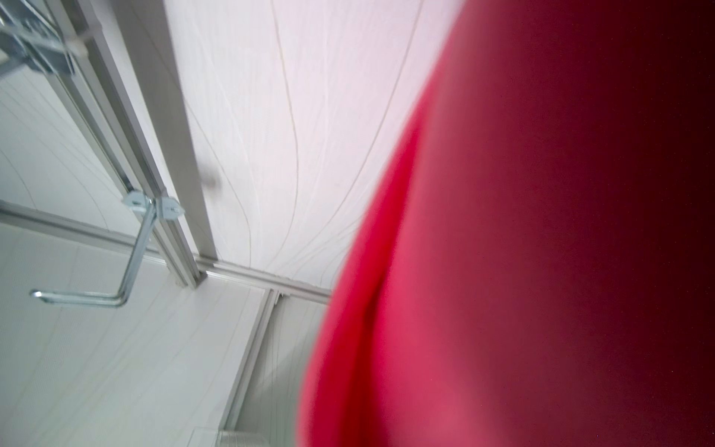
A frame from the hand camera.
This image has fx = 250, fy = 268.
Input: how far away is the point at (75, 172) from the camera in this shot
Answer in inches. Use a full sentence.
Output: From the lens, the point at (75, 172) is about 15.0 in away.
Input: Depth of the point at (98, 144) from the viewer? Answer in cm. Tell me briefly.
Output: The point at (98, 144) sits 24.1 cm from the camera.
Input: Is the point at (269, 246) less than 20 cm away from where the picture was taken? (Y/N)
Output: N
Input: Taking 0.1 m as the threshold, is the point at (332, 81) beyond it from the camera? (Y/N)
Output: Y
